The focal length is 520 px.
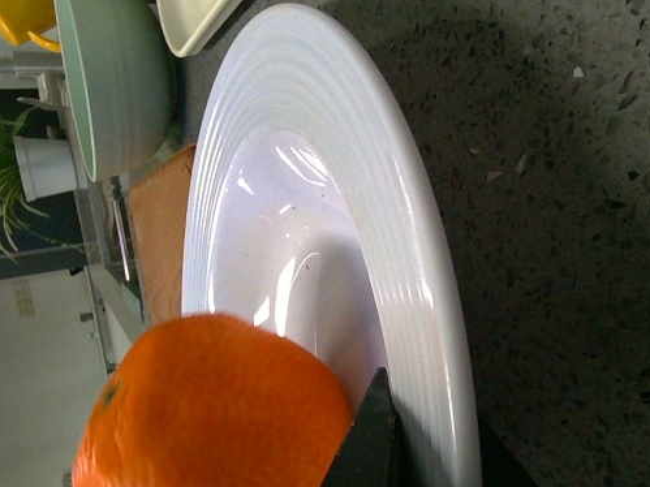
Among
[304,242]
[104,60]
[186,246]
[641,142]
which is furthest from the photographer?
[104,60]

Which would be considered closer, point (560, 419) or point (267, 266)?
point (560, 419)

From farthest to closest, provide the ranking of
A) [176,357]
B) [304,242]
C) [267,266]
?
[267,266]
[304,242]
[176,357]

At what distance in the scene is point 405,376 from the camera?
7.8cm

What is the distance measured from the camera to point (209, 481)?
0.11 metres

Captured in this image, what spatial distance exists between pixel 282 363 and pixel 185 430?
1.11 inches

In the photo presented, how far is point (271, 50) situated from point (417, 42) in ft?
0.12

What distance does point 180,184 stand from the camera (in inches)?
12.57

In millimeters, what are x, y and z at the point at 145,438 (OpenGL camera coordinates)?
(-38, -41, -109)

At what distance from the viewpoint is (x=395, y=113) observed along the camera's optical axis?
73 millimetres

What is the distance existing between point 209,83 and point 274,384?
0.20 m

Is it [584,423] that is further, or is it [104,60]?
[104,60]

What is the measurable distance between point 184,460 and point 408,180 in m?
0.08

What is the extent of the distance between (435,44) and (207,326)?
0.288 feet

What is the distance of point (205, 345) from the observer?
0.13 meters

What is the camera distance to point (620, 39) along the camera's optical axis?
0.265 ft

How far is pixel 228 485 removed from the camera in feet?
0.36

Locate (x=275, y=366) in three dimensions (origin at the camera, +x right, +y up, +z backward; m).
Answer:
(-0.012, -0.030, -0.128)

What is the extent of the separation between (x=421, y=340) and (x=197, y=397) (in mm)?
66

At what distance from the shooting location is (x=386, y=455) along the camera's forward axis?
0.07m

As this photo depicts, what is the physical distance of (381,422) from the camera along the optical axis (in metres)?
0.08

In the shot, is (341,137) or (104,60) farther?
(104,60)

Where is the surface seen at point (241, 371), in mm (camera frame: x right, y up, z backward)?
(-20, -31, -123)
